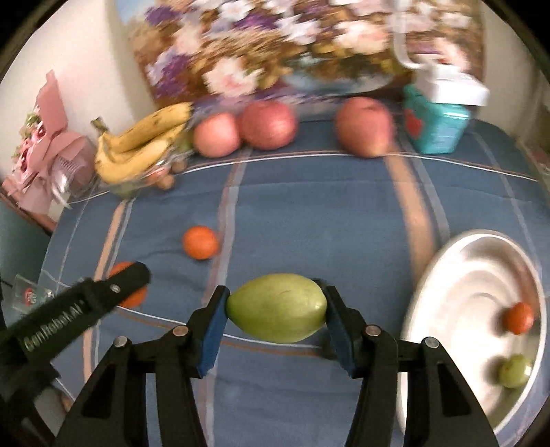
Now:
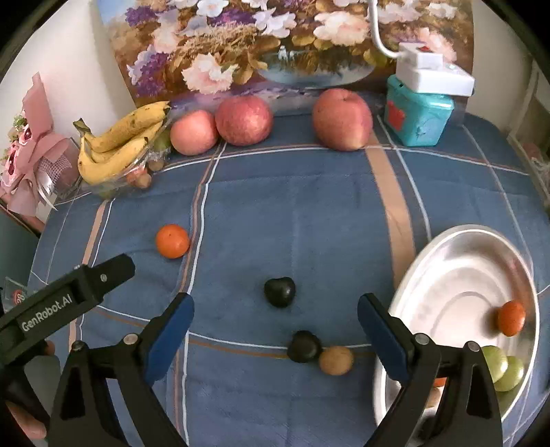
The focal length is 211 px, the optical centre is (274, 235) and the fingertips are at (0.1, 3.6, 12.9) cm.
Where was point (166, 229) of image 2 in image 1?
[194, 231]
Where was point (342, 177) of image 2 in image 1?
[365, 183]
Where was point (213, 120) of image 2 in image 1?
[238, 124]
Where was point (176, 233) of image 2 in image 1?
[205, 235]
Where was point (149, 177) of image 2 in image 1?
[172, 178]
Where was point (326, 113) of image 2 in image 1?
[349, 122]
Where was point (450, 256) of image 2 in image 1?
[464, 260]
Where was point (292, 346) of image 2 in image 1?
[324, 345]
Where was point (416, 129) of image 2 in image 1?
[433, 137]
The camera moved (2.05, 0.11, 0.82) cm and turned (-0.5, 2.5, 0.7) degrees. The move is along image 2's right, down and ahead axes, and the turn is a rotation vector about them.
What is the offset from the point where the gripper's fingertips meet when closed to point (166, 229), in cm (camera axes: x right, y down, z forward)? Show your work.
Same point in image 1: (194, 231)
Lens distortion: too large to triangulate
Depth by eye ≈ 20.2 cm
Right of the camera ≈ -11.4 cm
Down from the camera ≈ -0.6 cm
Offset = (right, down, depth) - fingertips = (-11.4, -0.6, 20.2) - (0.1, 3.6, 12.9) = (-11.5, -4.2, 7.3) cm
Would closing now pinch that exact spot? no
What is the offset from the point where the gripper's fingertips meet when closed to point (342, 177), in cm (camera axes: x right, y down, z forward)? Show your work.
Same point in image 1: (365, 183)
Lens distortion: too large to triangulate
Depth by eye ≈ 21.9 cm
Right of the camera ≈ 7.5 cm
Down from the camera ≈ -6.5 cm
Offset = (right, down, depth) - fingertips = (7.5, -6.5, 21.9) - (0.1, 3.6, 12.9) = (7.4, -10.1, 9.0) cm
Would closing now pinch that exact spot? no
